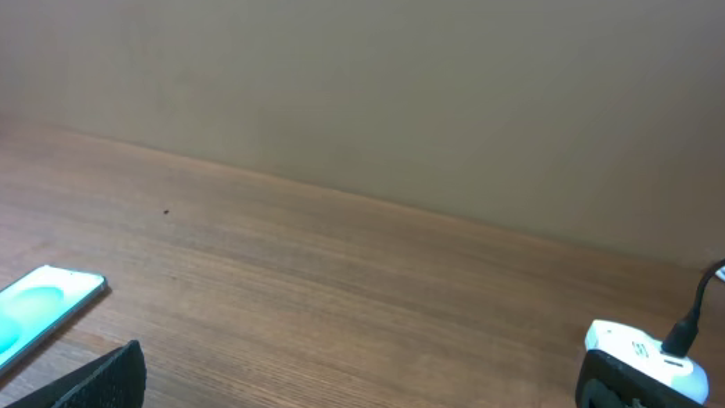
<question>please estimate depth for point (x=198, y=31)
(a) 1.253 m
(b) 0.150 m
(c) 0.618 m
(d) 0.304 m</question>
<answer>c</answer>
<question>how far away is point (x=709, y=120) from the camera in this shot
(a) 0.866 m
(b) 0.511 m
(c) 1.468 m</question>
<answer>b</answer>
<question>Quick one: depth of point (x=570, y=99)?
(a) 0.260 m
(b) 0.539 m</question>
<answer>b</answer>
